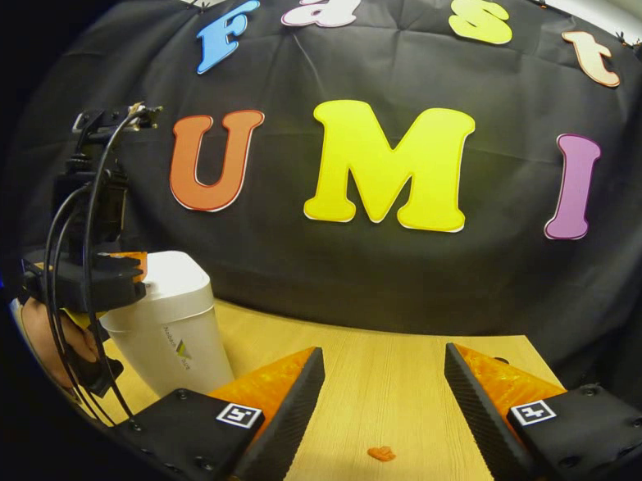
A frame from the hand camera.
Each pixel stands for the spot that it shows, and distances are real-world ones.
Please compute the straight-line distance between pixel (385, 366) and pixel (390, 102). 69.6 centimetres
If I'm looking through this camera, how far away is pixel (385, 366)? 53.8 centimetres
what depth is pixel (586, 365) at 44.9 centimetres
What depth does the camera see pixel (229, 75) at? 61.5 centimetres
How far would I have to move to get from pixel (586, 365) to pixel (235, 366) in a straight line? 112.5 centimetres
how far apart pixel (229, 75) and pixel (356, 282) 77.9 centimetres
Compute the depth of pixel (390, 102) in camera coordinates. 50.7 centimetres
